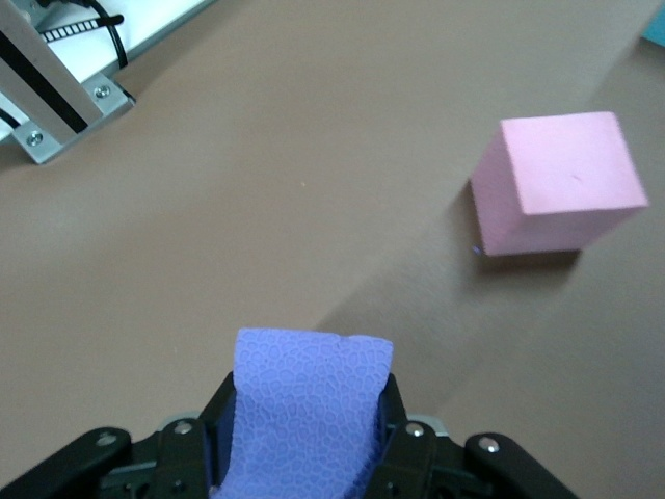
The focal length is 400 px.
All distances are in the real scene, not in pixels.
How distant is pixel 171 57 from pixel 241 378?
0.29 metres

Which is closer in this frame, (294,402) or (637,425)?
(294,402)

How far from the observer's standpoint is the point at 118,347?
0.795ft

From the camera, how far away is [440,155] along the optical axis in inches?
11.13

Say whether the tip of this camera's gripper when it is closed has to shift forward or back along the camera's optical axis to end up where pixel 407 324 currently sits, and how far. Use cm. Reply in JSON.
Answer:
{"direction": "forward", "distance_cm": 7.7}

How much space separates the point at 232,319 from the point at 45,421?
0.389 feet

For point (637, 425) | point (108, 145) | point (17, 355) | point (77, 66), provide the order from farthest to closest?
point (77, 66) > point (108, 145) > point (17, 355) > point (637, 425)

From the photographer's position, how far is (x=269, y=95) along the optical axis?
1.009 ft

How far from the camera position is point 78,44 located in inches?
12.95

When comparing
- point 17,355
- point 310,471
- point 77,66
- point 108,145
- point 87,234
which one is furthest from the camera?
point 77,66

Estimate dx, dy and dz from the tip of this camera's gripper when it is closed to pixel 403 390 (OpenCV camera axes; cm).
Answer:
(4.9, 1.5, 6.4)

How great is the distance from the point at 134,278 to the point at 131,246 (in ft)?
0.07

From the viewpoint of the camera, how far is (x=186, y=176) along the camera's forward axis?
0.28 meters

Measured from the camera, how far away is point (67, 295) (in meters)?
0.26

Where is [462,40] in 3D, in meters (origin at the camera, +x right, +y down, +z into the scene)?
(0.102, -0.172, 0.321)

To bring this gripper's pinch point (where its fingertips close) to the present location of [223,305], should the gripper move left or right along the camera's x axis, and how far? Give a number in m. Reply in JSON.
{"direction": "left", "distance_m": 0.059}

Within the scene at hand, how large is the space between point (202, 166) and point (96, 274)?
0.330 feet

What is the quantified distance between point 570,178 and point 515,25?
189 millimetres

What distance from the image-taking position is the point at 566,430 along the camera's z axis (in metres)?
0.22

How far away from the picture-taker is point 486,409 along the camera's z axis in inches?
8.76

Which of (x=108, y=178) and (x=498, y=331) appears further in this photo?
(x=108, y=178)

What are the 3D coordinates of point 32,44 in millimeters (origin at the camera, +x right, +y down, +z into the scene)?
(-176, -122, 233)

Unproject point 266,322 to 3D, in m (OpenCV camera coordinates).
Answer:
(-0.042, 0.042, 0.245)

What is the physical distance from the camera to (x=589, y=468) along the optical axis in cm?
21.0

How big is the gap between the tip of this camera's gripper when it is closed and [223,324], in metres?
0.10
